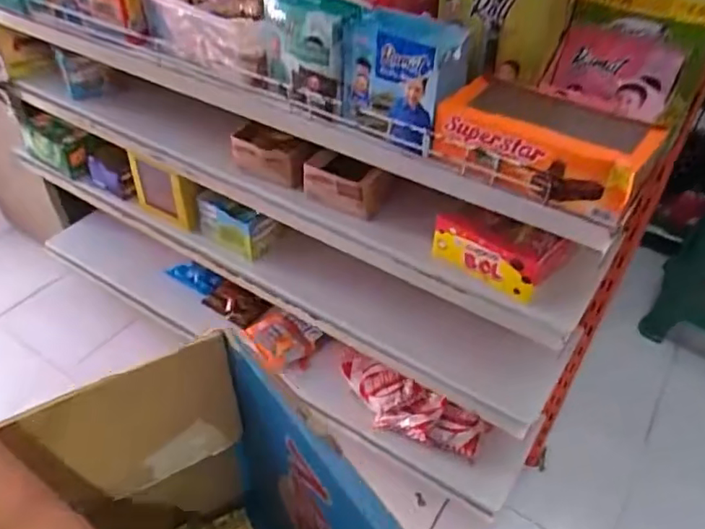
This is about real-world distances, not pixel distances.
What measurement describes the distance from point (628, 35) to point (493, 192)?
210 mm

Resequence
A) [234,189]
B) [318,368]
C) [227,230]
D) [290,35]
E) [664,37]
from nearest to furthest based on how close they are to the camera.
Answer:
[664,37] < [290,35] < [234,189] < [227,230] < [318,368]

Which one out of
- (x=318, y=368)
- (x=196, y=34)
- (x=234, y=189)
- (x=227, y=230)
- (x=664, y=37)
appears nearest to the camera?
(x=664, y=37)

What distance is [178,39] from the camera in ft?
2.601

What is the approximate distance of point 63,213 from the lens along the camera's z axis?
57.72 inches

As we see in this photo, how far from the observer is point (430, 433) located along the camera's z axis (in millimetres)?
1024

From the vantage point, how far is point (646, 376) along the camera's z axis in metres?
1.397

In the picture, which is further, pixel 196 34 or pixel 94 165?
pixel 94 165

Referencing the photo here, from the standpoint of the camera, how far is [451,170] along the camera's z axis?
2.016 feet

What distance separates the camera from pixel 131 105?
1.005 meters

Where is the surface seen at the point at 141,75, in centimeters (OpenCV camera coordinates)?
(-31.6, -28.3, 85.6)

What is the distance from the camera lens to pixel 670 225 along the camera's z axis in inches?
64.46

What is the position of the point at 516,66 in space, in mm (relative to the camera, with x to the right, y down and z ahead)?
(183, -222, 638)

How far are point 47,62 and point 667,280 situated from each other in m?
1.530

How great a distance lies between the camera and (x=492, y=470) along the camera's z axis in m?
0.995

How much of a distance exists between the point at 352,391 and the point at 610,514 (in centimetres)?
60.4

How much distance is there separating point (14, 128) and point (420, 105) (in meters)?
1.044

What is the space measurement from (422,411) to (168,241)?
57.9 centimetres

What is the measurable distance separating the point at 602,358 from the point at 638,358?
0.085m

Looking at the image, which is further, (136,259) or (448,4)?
(136,259)

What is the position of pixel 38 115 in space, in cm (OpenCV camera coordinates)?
(-63.8, -30.3, 116.2)

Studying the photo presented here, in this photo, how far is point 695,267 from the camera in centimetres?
145.0
